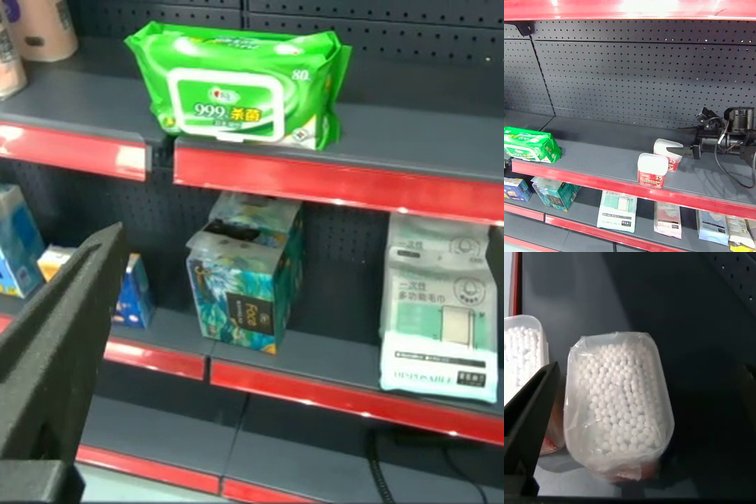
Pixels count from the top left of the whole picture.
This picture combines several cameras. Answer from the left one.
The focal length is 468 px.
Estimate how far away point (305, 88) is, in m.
0.426
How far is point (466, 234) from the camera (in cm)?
78.1
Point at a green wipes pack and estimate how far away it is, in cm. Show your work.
Position in the image: (236, 85)
Opposite edges: (144, 81), (340, 91)
Span in pixels = sqrt((340 - 144)**2 + (91 - 81)**2) = 196 px
Actual span ~ 19.0 cm
Depth = focal length * actual span / span in pixels = 468 * 19.0 / 196 = 45.4 cm
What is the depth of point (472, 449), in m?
1.012
